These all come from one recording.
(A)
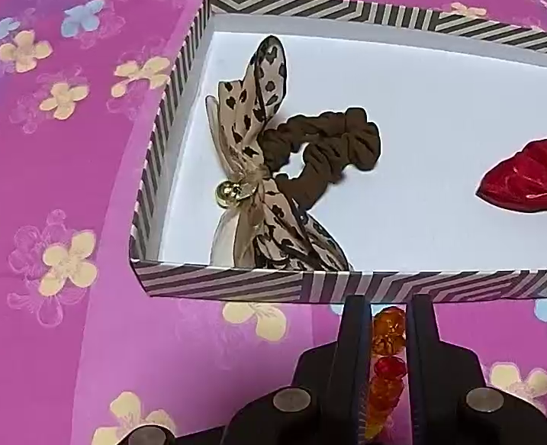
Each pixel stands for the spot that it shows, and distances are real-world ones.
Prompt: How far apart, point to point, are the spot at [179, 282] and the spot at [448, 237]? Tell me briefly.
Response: Just about 14.7 centimeters.

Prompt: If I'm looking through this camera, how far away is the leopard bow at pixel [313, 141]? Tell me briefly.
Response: Maybe 27.0 centimeters.

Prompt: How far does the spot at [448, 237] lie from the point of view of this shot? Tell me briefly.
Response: 25.0 centimeters from the camera.

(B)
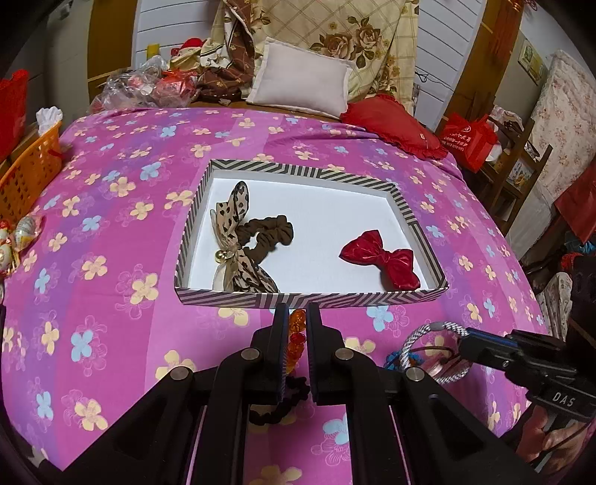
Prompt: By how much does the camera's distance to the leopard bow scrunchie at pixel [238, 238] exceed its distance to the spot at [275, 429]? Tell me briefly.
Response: 10.1 centimeters farther.

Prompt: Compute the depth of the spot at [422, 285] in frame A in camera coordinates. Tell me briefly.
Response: About 20.7 centimeters from the camera.

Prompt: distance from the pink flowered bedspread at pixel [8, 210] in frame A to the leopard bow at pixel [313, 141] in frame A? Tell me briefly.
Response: Close to 19.5 centimeters.

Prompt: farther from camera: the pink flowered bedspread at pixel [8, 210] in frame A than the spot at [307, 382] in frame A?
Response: yes

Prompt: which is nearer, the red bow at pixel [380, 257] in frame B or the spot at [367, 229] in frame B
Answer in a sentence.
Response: That would be the red bow at pixel [380, 257] in frame B.

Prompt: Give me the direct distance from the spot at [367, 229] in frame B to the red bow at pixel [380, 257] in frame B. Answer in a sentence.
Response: My estimate is 6.9 centimeters.

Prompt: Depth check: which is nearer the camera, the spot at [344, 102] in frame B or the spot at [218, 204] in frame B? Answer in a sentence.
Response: The spot at [218, 204] in frame B is closer.

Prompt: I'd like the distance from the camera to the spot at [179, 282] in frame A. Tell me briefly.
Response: Close to 21.3 centimeters.

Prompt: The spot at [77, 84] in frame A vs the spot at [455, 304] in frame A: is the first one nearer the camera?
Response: no

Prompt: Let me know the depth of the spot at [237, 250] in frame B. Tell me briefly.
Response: 24.4 centimeters from the camera.

